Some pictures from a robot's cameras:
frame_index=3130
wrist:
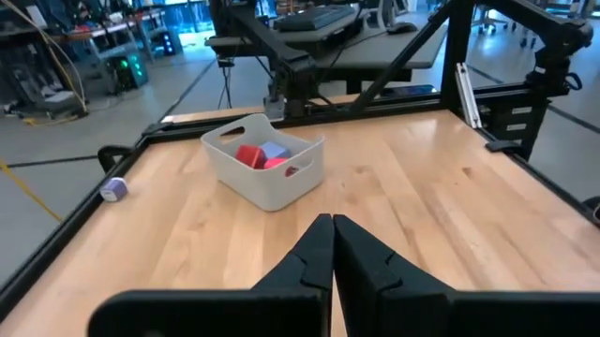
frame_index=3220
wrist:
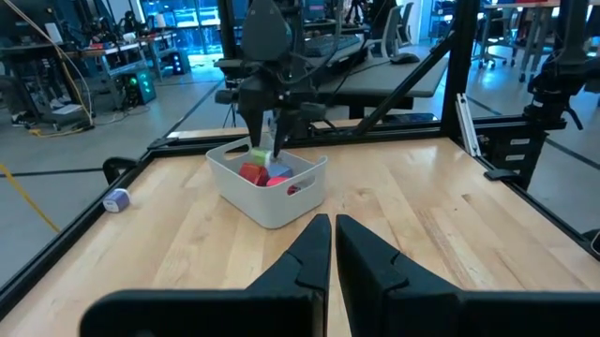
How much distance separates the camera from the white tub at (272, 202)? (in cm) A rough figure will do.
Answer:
Roughly 44 cm.
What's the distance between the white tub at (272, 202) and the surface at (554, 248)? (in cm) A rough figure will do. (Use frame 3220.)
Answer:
Roughly 39 cm.
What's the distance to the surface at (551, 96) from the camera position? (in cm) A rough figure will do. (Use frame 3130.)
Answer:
Roughly 72 cm.
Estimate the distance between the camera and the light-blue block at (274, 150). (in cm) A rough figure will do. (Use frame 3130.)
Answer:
Roughly 57 cm.
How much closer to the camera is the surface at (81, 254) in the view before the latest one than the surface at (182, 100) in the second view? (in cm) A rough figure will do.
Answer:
414 cm.
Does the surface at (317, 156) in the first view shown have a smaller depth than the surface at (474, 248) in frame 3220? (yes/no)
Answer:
No.
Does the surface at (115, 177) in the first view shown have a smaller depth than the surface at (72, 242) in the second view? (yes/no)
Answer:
No.
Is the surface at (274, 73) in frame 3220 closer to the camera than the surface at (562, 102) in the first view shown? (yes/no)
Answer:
Yes.
